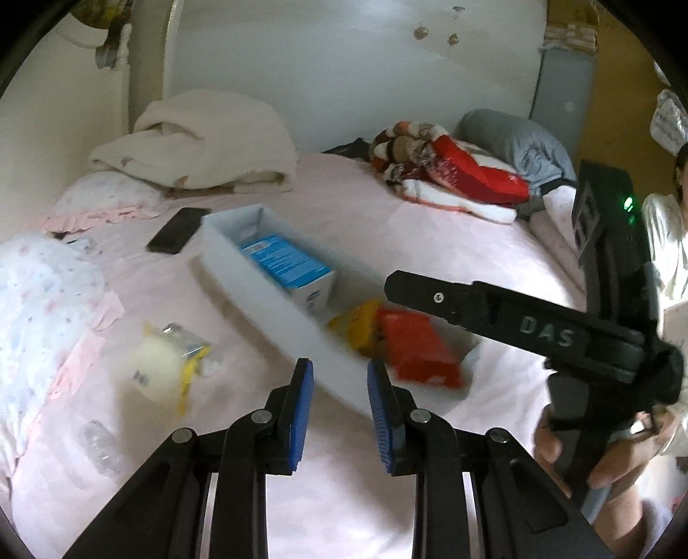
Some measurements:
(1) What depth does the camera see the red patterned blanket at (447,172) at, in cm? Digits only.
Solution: 61.6
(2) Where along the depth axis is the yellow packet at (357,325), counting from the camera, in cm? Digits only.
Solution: 27.8
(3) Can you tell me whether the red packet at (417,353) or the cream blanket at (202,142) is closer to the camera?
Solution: red packet
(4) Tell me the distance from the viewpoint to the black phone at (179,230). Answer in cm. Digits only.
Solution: 45.2
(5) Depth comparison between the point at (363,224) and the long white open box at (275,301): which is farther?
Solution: point at (363,224)
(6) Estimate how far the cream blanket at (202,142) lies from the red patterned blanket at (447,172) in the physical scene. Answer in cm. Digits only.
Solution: 65.7
